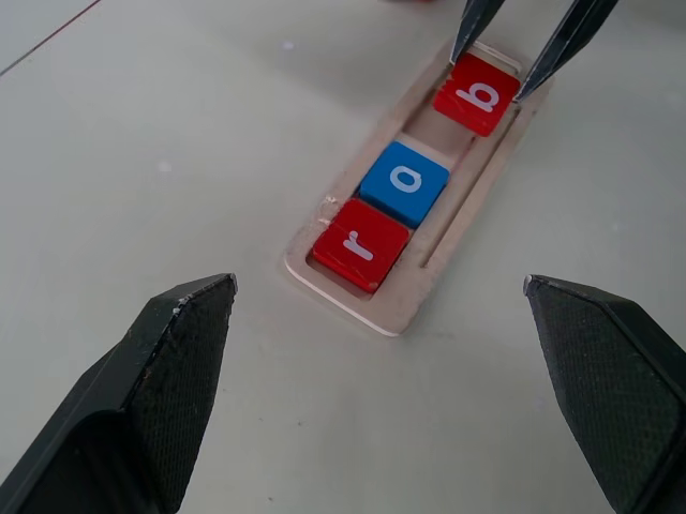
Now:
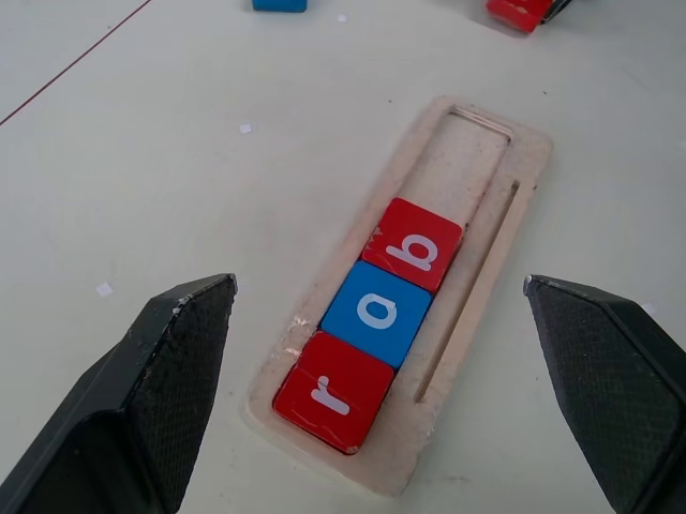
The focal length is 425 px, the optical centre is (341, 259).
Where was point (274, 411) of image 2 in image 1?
[308, 261]
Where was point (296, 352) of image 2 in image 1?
[326, 221]
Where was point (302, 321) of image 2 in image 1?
[332, 199]
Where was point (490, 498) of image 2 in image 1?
[472, 342]
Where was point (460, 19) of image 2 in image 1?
out of view
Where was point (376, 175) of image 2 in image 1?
[400, 90]
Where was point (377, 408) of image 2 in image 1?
[390, 265]
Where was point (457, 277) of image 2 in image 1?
[461, 177]
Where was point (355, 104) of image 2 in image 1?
[386, 29]
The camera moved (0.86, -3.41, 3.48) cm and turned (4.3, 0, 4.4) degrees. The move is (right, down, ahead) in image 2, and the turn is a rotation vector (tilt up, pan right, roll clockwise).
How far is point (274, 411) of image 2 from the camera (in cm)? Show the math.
Same point in image 1: (308, 261)
Lens distortion: small
With the camera's turn undone = (308, 261) rotated by (-4.3, 0, -4.4) degrees = (309, 295)
Shift in y = 295 - 411 = -116 px
Pixels from centre = 295 - 259 = 36 px
Depth = (focal length × move down - pixels from centre × move ahead) / shift = (425 × (-3.41) - 36 × 3.48) / (-116) = (-1449.25 - 125.28) / (-116) = -1574.53 / (-116) = 13.6 cm
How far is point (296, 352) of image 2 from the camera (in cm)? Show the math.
Same point in image 1: (326, 221)
Lens distortion: small
With the camera's turn undone = (326, 221) rotated by (-4.3, 0, -4.4) degrees = (324, 254)
Shift in y = 254 - 352 = -98 px
Pixels from centre = 254 - 259 = -5 px
Depth = (focal length × move down - pixels from centre × move ahead) / shift = (425 × (-3.41) - (-5) × 3.48) / (-98) = (-1449.25 - (-17.4)) / (-98) = -1431.85 / (-98) = 14.6 cm
